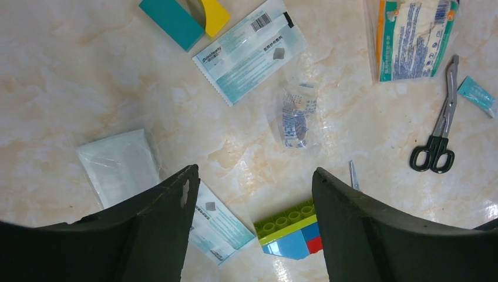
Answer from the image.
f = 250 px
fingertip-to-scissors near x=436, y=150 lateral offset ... Right 234 millimeters.
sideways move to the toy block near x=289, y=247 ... Right 41 millimeters.
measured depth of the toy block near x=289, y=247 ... 284 millimeters.
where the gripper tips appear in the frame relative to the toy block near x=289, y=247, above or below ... Above.
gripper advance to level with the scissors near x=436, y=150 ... 117 millimeters.
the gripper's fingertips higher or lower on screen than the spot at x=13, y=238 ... Higher.
